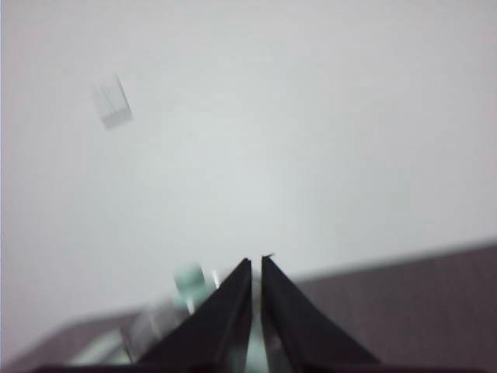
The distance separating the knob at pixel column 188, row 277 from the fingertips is 26.9 centimetres.
